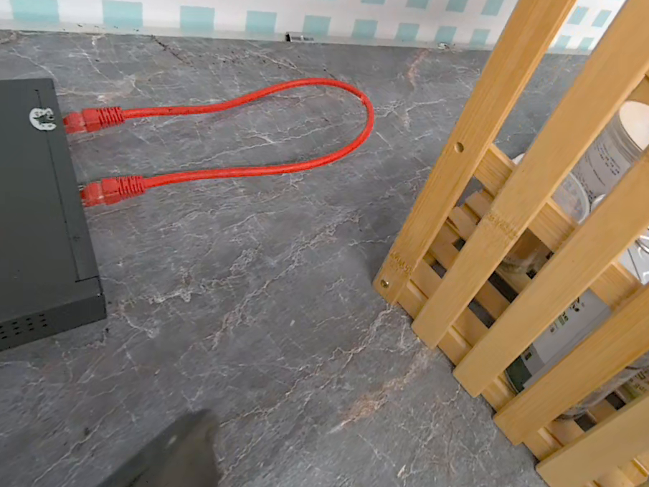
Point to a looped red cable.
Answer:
[239, 103]

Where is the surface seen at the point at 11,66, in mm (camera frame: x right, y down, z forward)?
(-209, -119, 384)

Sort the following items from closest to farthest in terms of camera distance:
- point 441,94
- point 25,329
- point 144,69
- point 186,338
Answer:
1. point 25,329
2. point 186,338
3. point 144,69
4. point 441,94

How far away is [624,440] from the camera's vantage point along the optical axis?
23.6 centimetres

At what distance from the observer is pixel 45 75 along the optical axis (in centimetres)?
38.7

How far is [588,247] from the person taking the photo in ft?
0.668

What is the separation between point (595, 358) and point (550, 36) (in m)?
0.152

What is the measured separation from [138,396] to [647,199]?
26.2 cm

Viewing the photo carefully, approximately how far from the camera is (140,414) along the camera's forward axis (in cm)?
28.2

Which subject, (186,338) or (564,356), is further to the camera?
(186,338)

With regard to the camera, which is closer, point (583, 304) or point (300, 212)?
point (583, 304)

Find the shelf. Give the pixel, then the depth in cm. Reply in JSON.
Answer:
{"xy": [604, 90], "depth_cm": 16.8}

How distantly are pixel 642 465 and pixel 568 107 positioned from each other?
0.235 meters

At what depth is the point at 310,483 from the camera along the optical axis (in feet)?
0.908

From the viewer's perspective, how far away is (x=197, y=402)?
0.949 feet

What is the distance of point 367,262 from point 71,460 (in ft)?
0.608

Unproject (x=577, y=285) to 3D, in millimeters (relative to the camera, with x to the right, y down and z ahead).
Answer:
(124, 20, 218)

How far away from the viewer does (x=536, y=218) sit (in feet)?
0.738

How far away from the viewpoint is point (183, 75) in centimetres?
42.0
